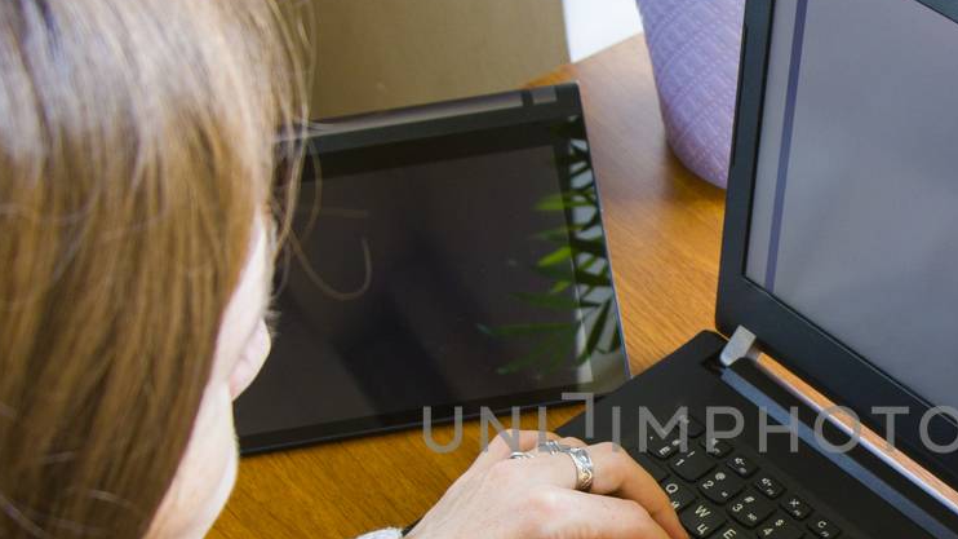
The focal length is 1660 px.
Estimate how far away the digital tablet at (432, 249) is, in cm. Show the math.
Opposite edges: (238, 410), (625, 347)
Actual size ≈ 20.3 cm
Size in the image = sqrt((625 - 238)^2 + (410 - 347)^2) = 392 px
Distance from the camera = focal length * actual size / size in the image = 1660 * 20.3 / 392 = 86.0 cm
